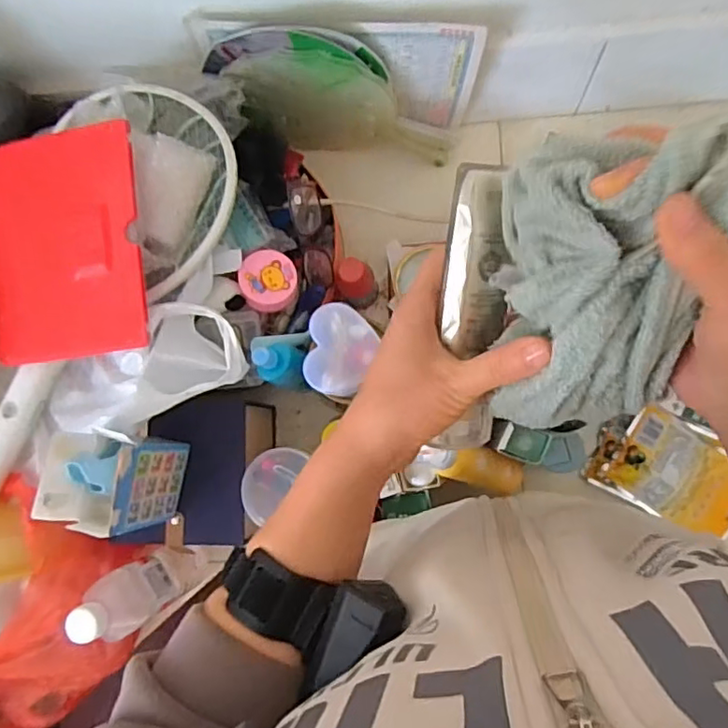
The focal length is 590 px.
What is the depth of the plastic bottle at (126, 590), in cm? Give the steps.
Edge pixels: (69, 641), (191, 550)
True size ≈ 15.4 cm
Apparent size = √((191 - 69)² + (641 - 550)²) = 152 px
Distance from the camera = focal length · true size / apparent size = 590 · 15.4 / 152 = 59.8 cm
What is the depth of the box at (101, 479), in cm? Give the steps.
Edge pixels: (37, 486), (182, 485)
True size ≈ 14.0 cm
Apparent size = √((182 - 37)² + (486 - 485)²) = 145 px
Distance from the camera = focal length · true size / apparent size = 590 · 14.0 / 145 = 57.0 cm
